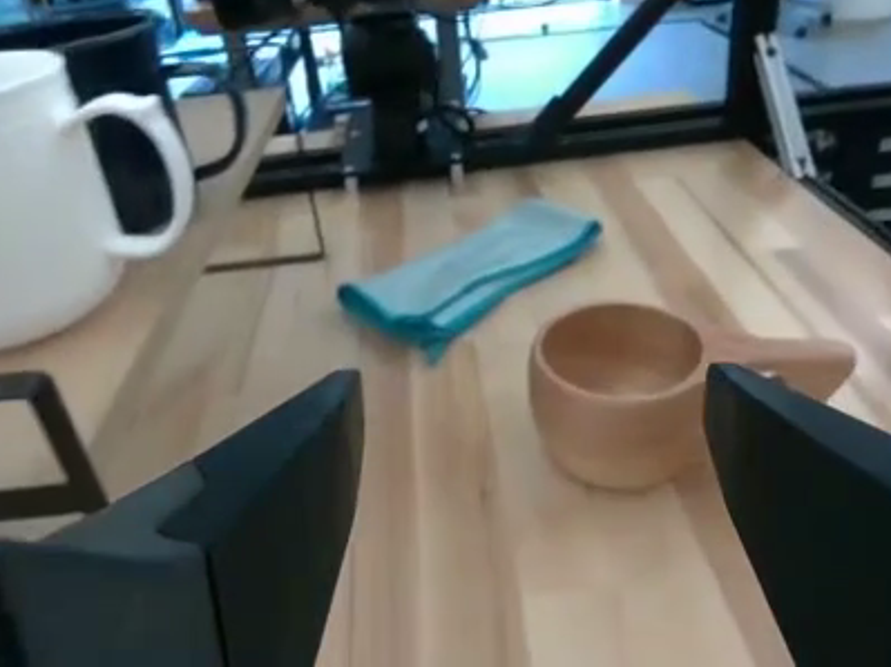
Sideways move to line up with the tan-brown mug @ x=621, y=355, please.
About 7.9 cm to the right.
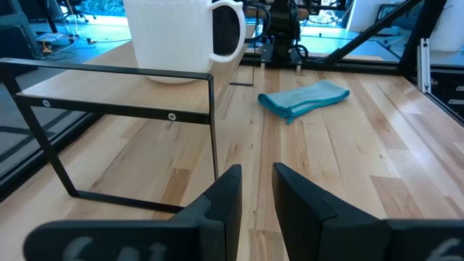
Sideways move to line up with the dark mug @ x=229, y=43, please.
About 1.7 cm to the left.
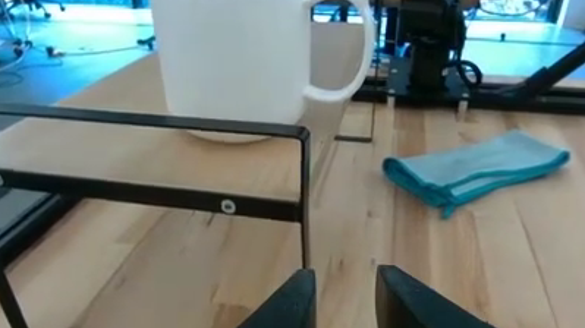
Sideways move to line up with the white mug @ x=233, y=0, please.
About 4.1 cm to the left.
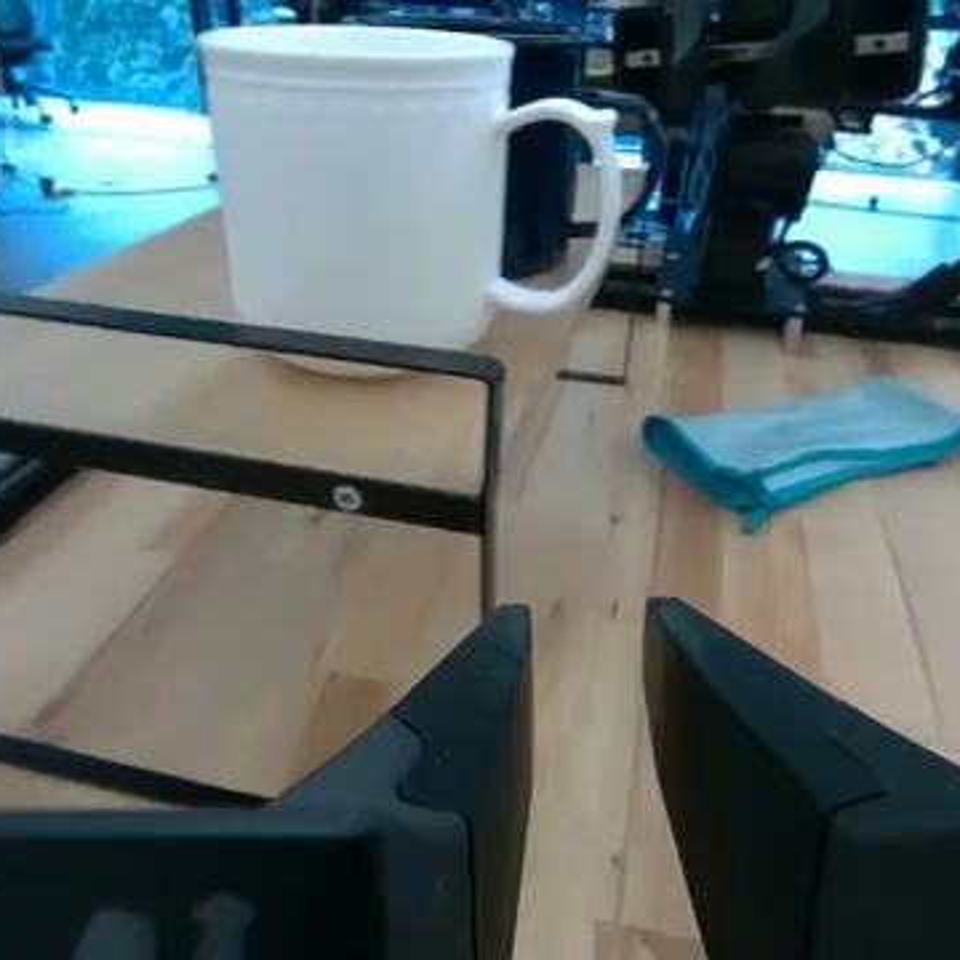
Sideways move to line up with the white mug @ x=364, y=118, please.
About 4.6 cm to the left.
